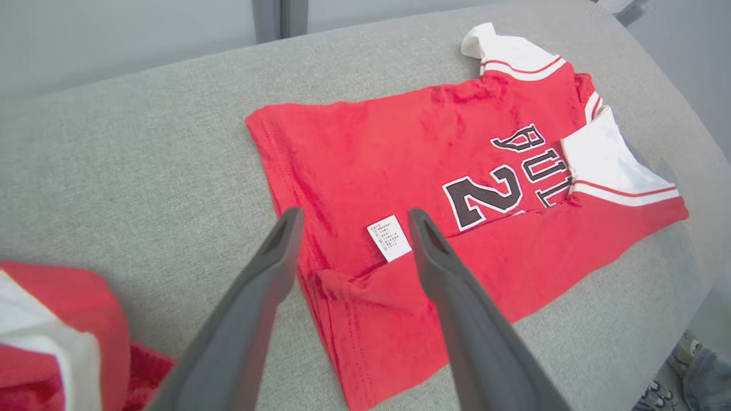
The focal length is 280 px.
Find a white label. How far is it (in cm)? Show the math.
Location: (388, 237)
Edges: (380, 220), (398, 257)
Apparent size = √((398 - 380)² + (257 - 220)²) = 41 px
True size ≈ 3.3 cm
Depth = focal length · true size / apparent size = 280 · 3.3 / 41 = 22.5 cm
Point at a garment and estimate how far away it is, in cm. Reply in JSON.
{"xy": [400, 159], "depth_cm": 26.5}
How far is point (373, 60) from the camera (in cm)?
31.4
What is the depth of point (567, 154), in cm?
30.2
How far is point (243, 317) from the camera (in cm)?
6.6
